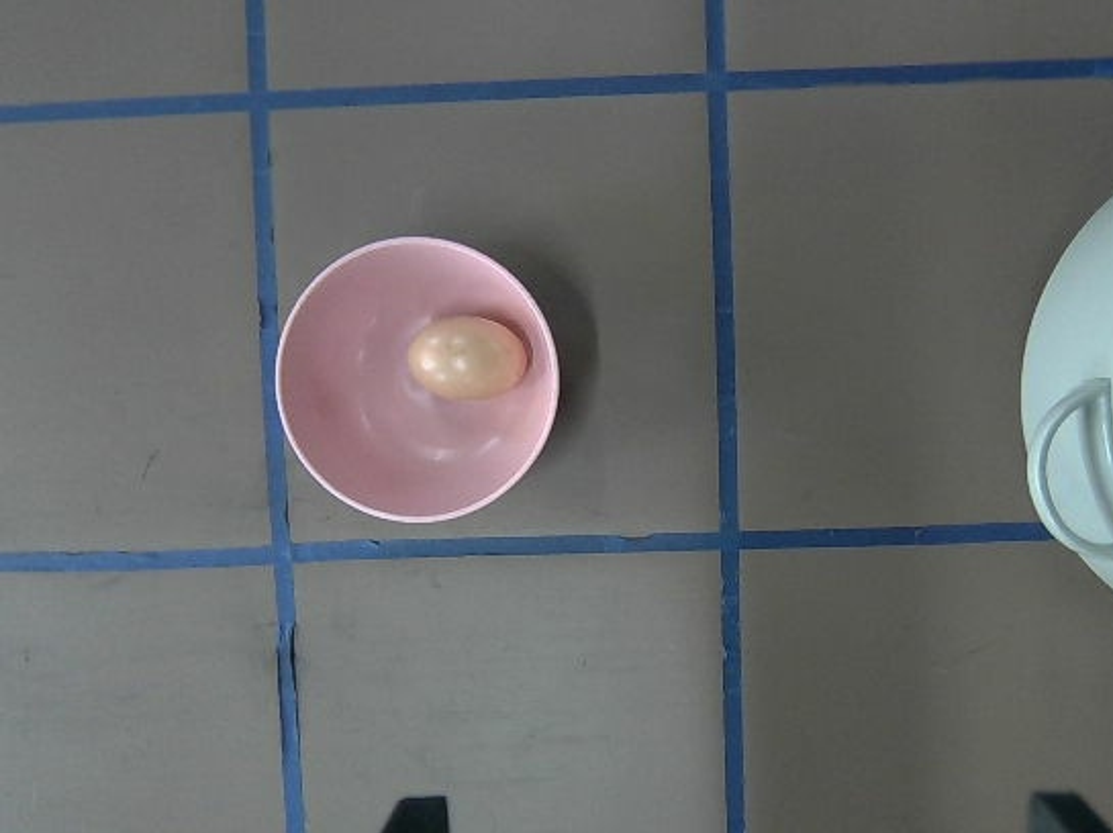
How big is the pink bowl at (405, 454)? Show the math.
Physical size ≈ 13.4 cm
Edge pixels: (417, 237), (417, 521)
Size in pixels = 521 - 237 = 284 px
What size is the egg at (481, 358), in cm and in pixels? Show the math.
Physical size ≈ 5.8 cm
Edge pixels: (409, 358), (525, 358)
Size in pixels = 525 - 409 = 116 px
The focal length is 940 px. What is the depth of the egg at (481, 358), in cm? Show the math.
Depth = focal length · physical size / size in pixels = 940 · 5.8 / 116 = 47.0 cm
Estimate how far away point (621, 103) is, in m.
0.490
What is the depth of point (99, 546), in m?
0.512
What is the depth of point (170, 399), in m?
0.506
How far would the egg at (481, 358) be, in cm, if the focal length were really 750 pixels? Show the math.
Depth = focal length · physical size / size in pixels = 750 · 5.8 / 116 = 37.5 cm
